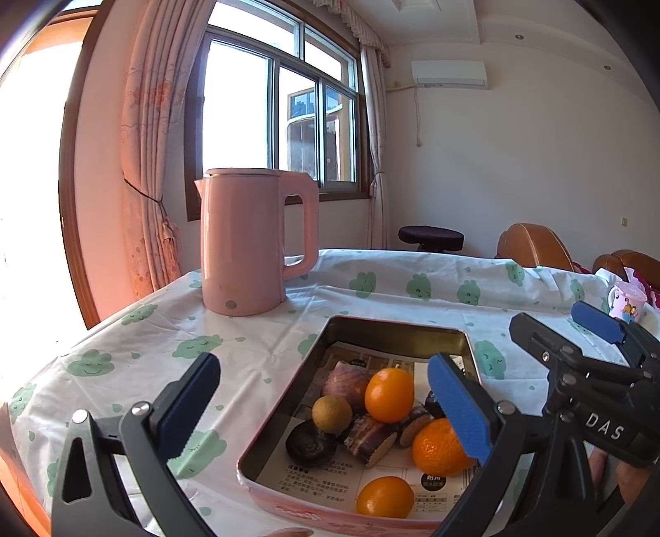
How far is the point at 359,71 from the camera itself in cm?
182.9

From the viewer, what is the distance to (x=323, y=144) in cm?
169.3

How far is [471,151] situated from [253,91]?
2012mm

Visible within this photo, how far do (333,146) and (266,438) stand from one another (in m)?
2.174

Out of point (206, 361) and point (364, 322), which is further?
point (364, 322)

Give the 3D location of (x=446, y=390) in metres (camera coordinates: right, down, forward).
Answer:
(0.049, 0.043, 0.086)

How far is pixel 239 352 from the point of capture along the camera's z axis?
0.278m

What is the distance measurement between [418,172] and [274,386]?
101.11 inches

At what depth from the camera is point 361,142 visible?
83.22 inches

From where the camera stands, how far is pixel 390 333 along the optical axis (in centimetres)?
26.1

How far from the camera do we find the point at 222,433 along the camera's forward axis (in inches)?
6.65

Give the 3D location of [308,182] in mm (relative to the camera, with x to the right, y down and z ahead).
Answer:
(-21, -149, 354)

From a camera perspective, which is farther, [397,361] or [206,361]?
[397,361]

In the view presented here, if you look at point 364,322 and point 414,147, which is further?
point 414,147

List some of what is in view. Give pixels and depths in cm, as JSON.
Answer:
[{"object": "pink metal tin", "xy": [285, 397], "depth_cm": 16.3}, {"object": "round brown longan", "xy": [331, 414], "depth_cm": 14.3}, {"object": "pink electric kettle", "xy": [248, 244], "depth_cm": 34.2}]

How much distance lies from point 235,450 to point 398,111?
2.874 m

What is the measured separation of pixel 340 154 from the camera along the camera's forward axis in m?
2.015

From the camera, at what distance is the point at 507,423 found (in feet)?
0.166
